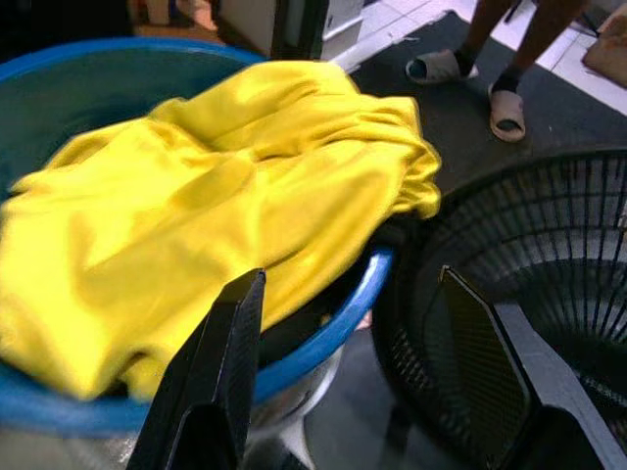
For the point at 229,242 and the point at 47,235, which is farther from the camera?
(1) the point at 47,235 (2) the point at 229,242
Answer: (1) the point at 47,235
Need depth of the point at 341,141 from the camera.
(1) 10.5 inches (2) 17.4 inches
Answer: (1) 10.5 inches
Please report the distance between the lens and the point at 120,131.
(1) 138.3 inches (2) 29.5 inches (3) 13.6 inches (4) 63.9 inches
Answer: (3) 13.6 inches
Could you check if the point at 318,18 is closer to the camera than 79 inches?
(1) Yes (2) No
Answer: (1) Yes
